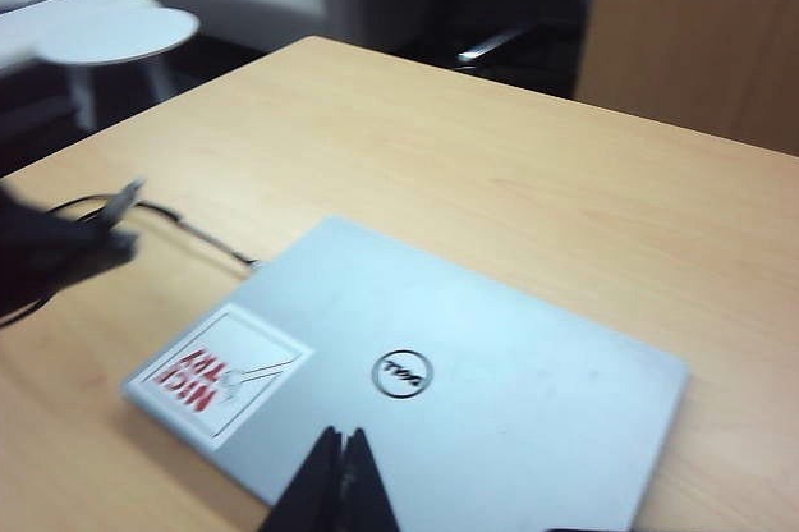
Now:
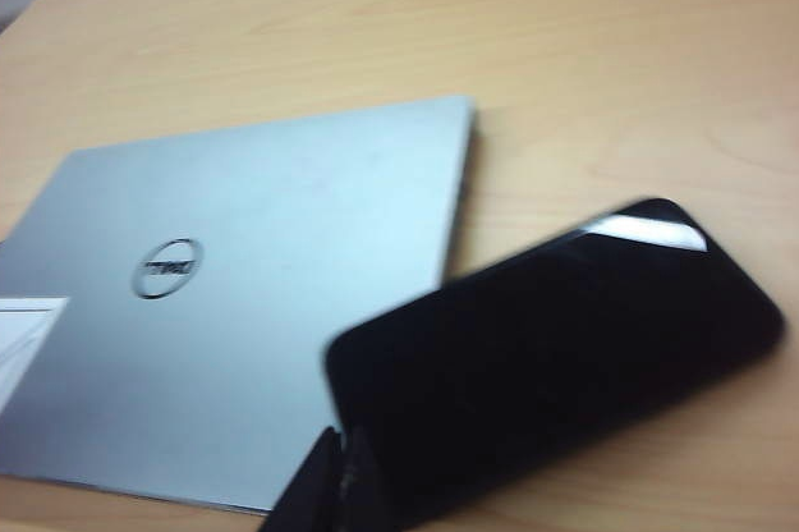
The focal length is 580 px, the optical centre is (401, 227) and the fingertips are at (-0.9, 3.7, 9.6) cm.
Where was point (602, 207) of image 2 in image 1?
[775, 526]
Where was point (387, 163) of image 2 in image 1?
[607, 388]
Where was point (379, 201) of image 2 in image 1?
[593, 420]
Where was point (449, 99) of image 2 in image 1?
[670, 357]
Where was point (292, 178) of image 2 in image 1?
[521, 354]
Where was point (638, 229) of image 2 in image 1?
out of view
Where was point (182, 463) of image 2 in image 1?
out of view
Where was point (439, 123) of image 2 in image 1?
[658, 376]
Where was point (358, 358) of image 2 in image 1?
out of view
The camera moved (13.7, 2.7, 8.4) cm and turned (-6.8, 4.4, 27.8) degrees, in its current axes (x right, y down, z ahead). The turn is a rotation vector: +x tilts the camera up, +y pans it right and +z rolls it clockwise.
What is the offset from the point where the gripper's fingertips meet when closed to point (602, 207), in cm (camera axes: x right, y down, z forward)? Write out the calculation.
Same point in image 1: (775, 526)
Lens distortion: small
Without the rotation = (775, 526) rotated by (6.8, -4.4, -27.8) degrees = (777, 256)
Parallax in x = 777 - 602 = 175 px
Pixels from centre = 777 - 401 = 376 px
Depth = (focal length * move right - pixels from centre * move ahead) / parallax = (580 * 13.7 - 376 * 8.4) / 175 = (7946 - 3158.4) / 175 = 4787.6 / 175 = 27.4 cm
Right of the camera = (x - centre x) * depth / focal length = (602 - 401) * 27.4 / 580 = 9.5 cm
Down from the camera = (y - centre y) * depth / focal length = (207 - 227) * 27.4 / 580 = -0.9 cm
From the fingertips = (right, down, depth) - fingertips = (9.5, -0.9, 27.4) - (-0.9, 3.7, 9.6) = (10.4, -4.6, 17.8) cm
Between the fingers? no
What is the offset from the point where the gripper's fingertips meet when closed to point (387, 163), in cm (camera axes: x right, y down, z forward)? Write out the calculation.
Same point in image 1: (607, 388)
Lens distortion: small
Without the rotation = (607, 388) rotated by (6.8, -4.4, -27.8) degrees = (590, 217)
Parallax in x = 590 - 387 = 203 px
Pixels from centre = 590 - 401 = 189 px
Depth = (focal length * move right - pixels from centre * move ahead) / parallax = (580 * 13.7 - 189 * 8.4) / 203 = (7946 - 1587.6) / 203 = 6358.4 / 203 = 31.3 cm
Right of the camera = (x - centre x) * depth / focal length = (387 - 401) * 31.3 / 580 = -0.8 cm
Down from the camera = (y - centre y) * depth / focal length = (163 - 227) * 31.3 / 580 = -3.5 cm
From the fingertips = (right, down, depth) - fingertips = (-0.8, -3.5, 31.3) - (-0.9, 3.7, 9.6) = (0.1, -7.2, 21.7) cm
Between the fingers? no
